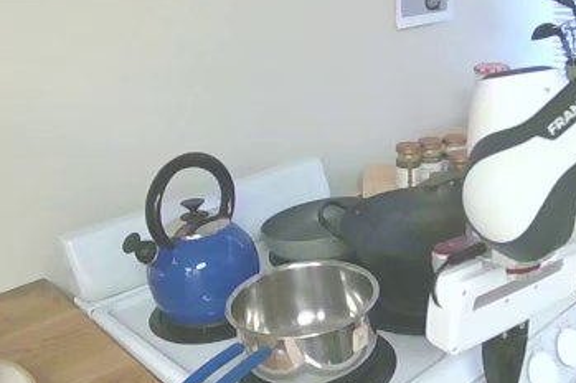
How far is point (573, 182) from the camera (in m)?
0.431
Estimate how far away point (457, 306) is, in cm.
59.0
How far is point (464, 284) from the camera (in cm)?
58.8
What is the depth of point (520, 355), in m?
0.680
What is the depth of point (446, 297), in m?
0.593
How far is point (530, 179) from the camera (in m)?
0.449
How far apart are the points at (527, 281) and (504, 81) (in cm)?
20.7
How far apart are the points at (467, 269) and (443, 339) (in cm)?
6.9
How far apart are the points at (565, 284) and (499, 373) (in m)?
0.118
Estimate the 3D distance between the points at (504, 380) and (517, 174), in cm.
30.1
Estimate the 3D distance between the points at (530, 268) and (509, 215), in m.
0.176
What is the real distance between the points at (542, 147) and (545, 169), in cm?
1.5
